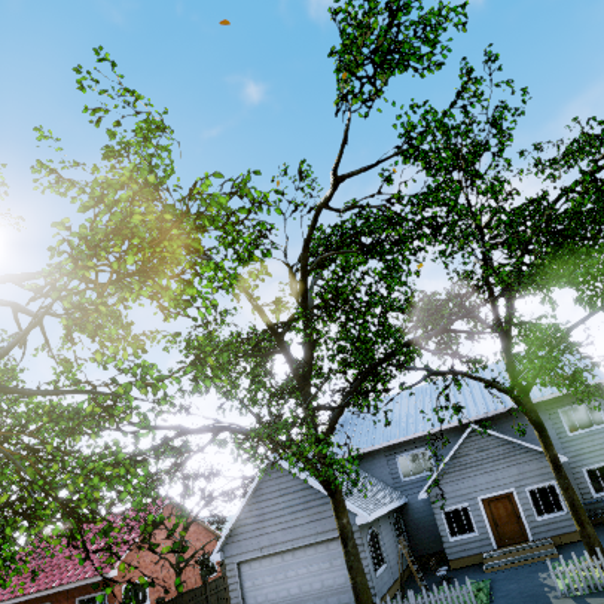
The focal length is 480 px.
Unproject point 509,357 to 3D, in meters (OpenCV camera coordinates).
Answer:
(8.16, 2.19, 17.85)

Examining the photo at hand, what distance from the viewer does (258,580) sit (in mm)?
19484

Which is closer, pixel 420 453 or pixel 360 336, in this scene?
pixel 360 336

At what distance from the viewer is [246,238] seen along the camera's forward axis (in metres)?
8.64

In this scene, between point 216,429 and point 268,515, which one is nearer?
point 216,429

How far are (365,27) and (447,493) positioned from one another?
20.3 metres

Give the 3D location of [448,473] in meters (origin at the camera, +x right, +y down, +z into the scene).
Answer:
(7.13, 8.25, 22.19)

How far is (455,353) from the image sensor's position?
15.4m

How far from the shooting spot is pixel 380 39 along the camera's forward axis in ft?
28.9

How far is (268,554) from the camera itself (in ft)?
64.4

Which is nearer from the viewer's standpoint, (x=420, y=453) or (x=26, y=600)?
(x=420, y=453)

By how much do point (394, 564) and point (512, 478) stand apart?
21.7ft

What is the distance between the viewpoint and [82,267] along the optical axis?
7.68 metres

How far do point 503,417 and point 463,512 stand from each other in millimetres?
5782

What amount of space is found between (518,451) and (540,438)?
16.2ft

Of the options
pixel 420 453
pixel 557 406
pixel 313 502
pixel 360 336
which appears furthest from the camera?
pixel 420 453

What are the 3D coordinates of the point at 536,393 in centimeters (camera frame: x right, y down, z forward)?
(1252, 487, 2412)

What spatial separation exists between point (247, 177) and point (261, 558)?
17.2 m

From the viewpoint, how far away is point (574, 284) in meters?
16.3

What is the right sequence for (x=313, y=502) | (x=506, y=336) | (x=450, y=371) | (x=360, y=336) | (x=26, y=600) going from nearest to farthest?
(x=360, y=336)
(x=450, y=371)
(x=506, y=336)
(x=313, y=502)
(x=26, y=600)

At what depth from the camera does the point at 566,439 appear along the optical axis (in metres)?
23.1

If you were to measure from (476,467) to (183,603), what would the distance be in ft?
45.6

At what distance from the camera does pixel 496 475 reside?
70.0ft
